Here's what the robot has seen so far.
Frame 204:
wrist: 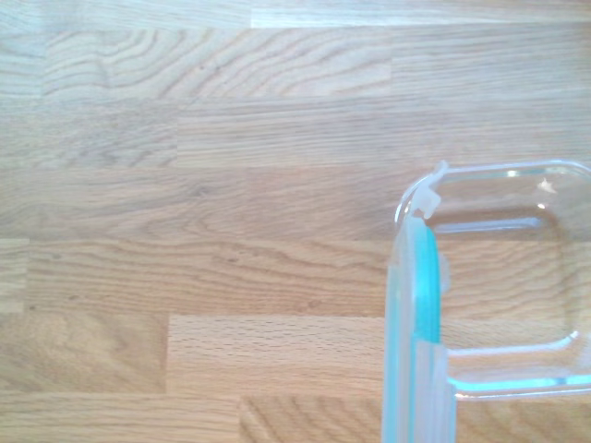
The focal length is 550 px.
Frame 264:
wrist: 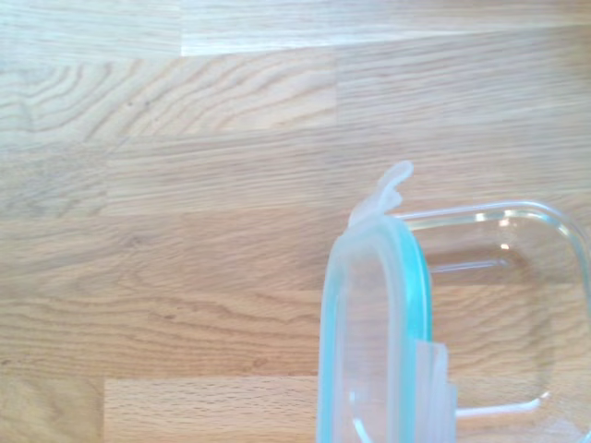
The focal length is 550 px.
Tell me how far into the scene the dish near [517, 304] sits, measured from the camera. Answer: Looks like 32 cm.
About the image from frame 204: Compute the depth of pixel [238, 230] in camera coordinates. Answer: 38 cm from the camera.
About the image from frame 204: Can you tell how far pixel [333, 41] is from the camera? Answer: Its depth is about 39 cm.
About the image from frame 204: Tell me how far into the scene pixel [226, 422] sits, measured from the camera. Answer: I'd say 36 cm.
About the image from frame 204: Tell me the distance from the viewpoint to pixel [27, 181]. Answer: Pixel [27, 181] sits about 39 cm away.
